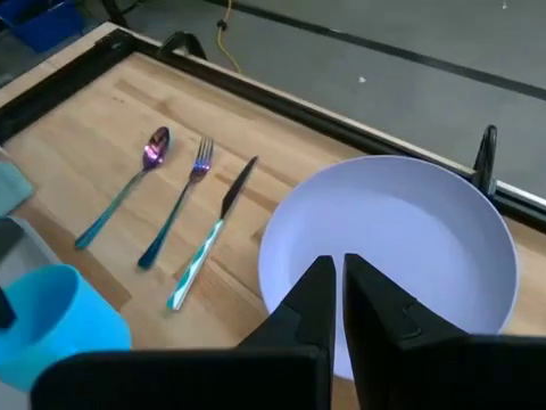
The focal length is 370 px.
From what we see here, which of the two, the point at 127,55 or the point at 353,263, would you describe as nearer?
the point at 353,263

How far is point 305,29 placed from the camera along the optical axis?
2267 mm

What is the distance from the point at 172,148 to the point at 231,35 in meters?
2.094

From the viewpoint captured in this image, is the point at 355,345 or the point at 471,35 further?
the point at 471,35

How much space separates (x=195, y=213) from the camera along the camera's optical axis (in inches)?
19.16

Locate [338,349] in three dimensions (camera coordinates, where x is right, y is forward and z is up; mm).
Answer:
(61, 334, -132)

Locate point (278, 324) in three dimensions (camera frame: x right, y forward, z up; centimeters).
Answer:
(0.1, 6.4, -2.1)

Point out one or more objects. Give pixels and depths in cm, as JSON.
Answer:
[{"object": "knife", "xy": [209, 237], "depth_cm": 45.0}, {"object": "spoon", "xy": [124, 190], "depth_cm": 53.7}, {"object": "fork", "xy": [176, 202], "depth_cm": 50.6}]

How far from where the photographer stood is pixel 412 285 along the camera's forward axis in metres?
0.363

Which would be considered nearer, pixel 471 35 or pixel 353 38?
pixel 471 35

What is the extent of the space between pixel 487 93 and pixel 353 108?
0.616m

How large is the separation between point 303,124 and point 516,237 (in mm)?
309

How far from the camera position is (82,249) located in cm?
49.5

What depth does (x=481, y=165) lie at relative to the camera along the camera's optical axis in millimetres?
385

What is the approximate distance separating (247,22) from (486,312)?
254.3 cm

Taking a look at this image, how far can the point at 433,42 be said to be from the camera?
1.919m

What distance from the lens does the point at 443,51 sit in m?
1.860

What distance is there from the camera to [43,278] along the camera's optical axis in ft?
1.032
